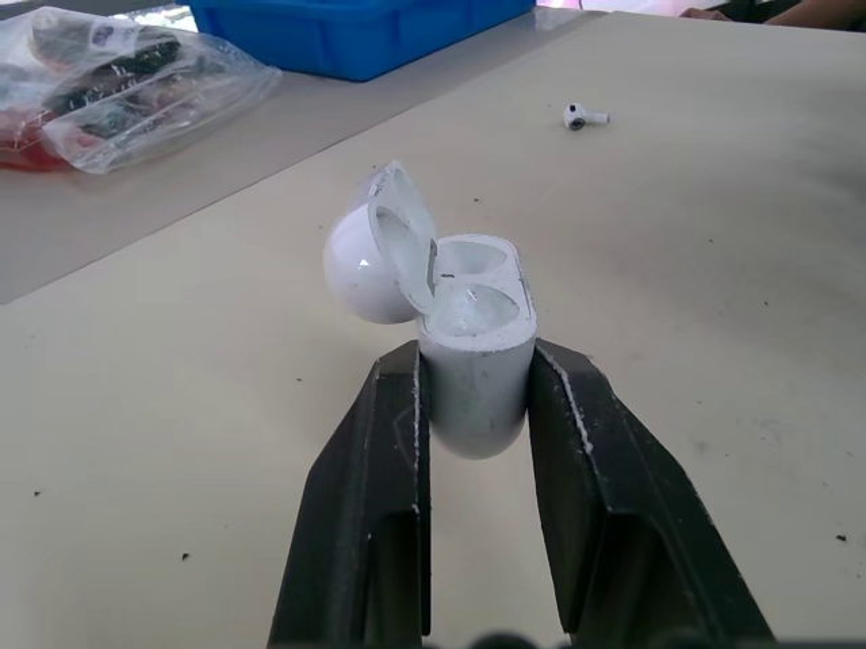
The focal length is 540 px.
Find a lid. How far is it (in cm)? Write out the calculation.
Position in the image: (401, 219)
Opposite edges: (380, 170), (432, 301)
Size in pixels = √((432 - 380)² + (301 - 170)²) = 141 px
True size ≈ 2.4 cm
Distance = focal length · true size / size in pixels = 540 · 2.4 / 141 = 9.2 cm
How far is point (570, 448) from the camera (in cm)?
6.8
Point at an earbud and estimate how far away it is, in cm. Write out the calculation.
Position in the image: (575, 115)
Opposite edges: (563, 117), (609, 117)
Size in pixels = 609 - 563 = 46 px
True size ≈ 3.1 cm
Distance = focal length · true size / size in pixels = 540 · 3.1 / 46 = 36.4 cm
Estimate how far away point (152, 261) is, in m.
0.24
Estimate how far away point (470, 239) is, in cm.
11.7
